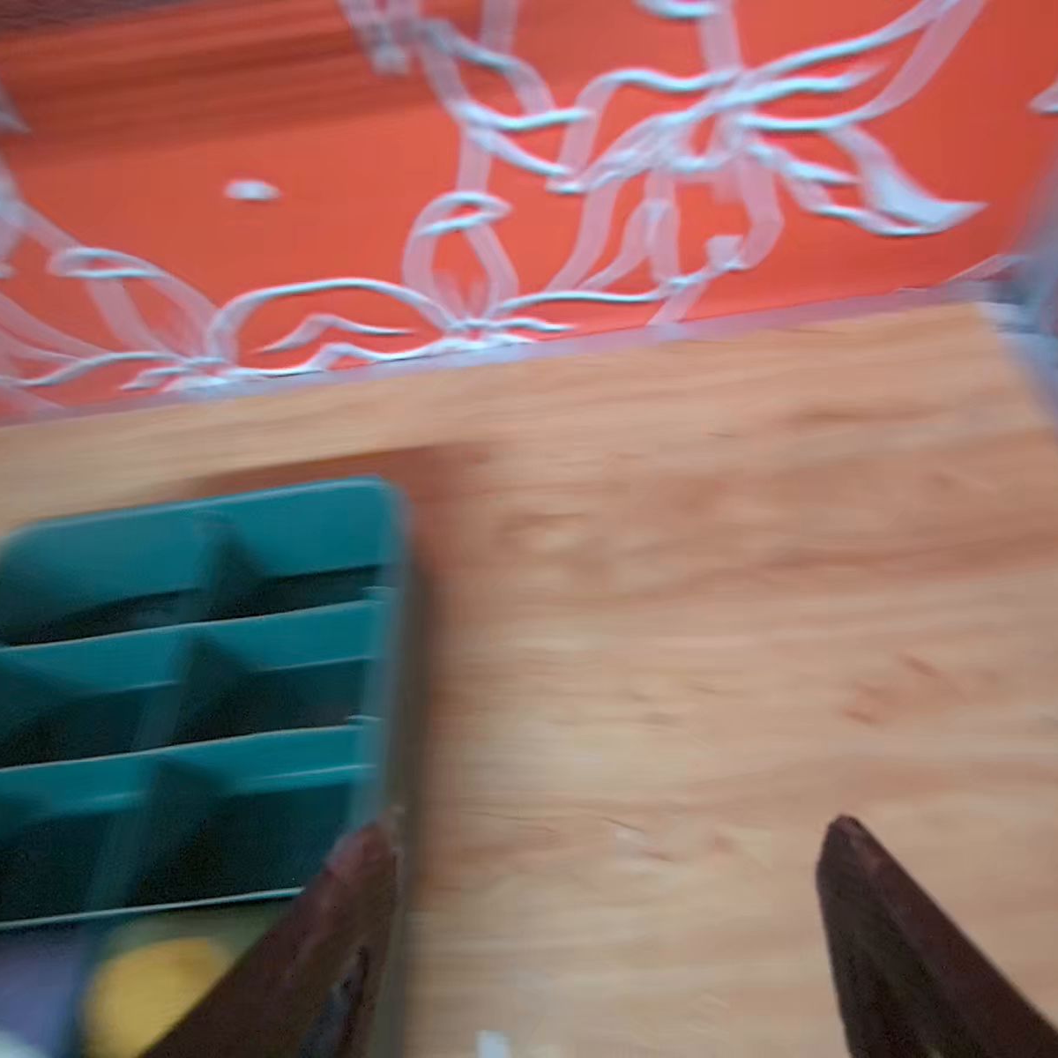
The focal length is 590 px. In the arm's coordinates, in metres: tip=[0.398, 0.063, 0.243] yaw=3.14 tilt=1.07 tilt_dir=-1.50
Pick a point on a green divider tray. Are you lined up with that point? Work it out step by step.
Green divider tray: pixel (245, 751)
Where the gripper would land, going straight down: (662, 909)
Error right in the image ≈ -0.204 m
Error up in the image ≈ 0.064 m
Image right, in the arm's axes = (cos(yaw), sin(yaw)) = (cos(3.14), sin(3.14)) = (-1.000, 0.002)
Image up, in the arm's axes = (-sin(yaw), cos(yaw)) = (-0.002, -1.000)
Move = error right × image right + error up × image up = -0.204 × (-1.000, 0.002) + 0.064 × (-0.002, -1.000) = (0.204, -0.064) m
Goal = tip + move = (0.398, 0.063) + (0.204, -0.064) = (0.602, -0.001) m
Length of the move = √(0.204² + (-0.064)²) = 0.214 m
Lined up (within 0.02 m)? 0.214 ≥ 0.02, so no
